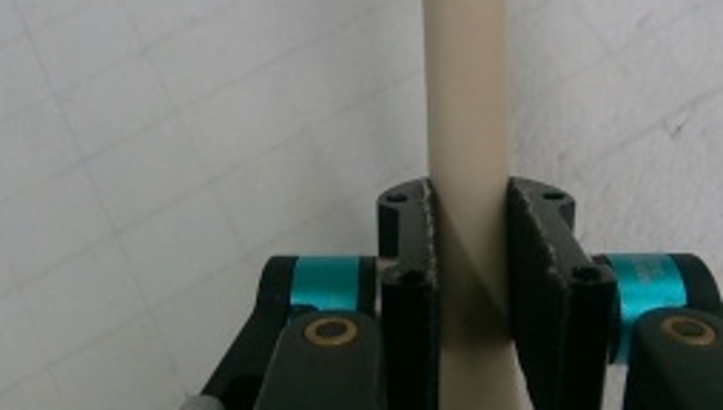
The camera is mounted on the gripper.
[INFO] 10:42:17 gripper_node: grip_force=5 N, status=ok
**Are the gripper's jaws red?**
No, they are black.

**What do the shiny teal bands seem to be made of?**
Metal

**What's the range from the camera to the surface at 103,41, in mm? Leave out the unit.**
155

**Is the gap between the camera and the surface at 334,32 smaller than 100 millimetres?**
nope

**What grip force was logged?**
The logged grip force was 5 N.

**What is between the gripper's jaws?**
Rod

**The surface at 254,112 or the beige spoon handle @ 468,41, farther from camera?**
surface at 254,112

